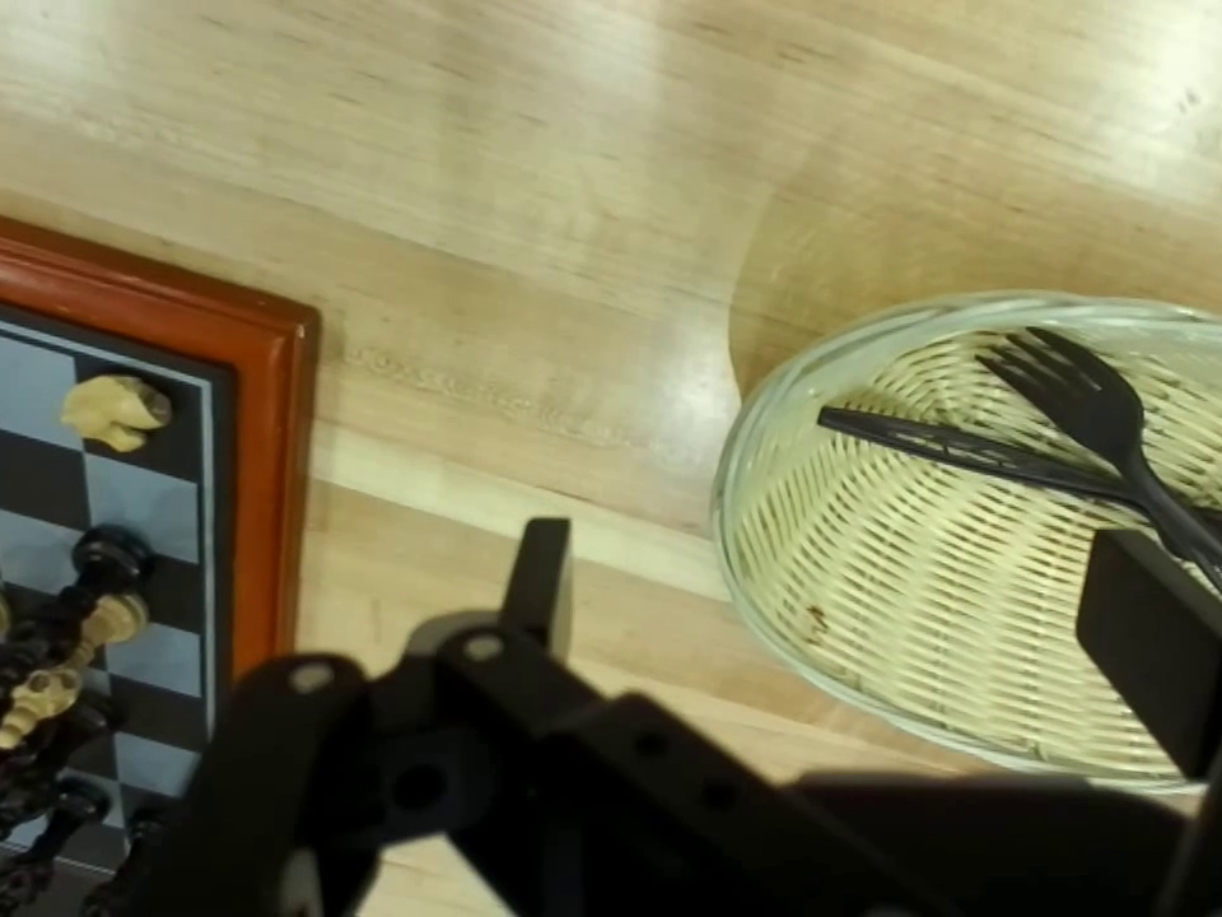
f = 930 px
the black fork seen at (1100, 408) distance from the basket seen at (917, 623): 0.093 m
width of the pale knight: 0.032 m
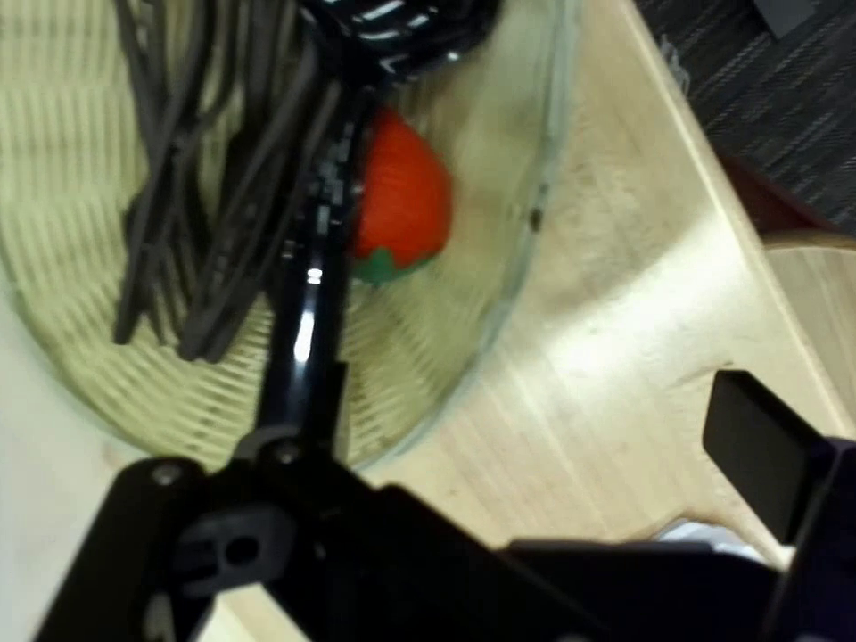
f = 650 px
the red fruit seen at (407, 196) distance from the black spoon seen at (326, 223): 0.024 m
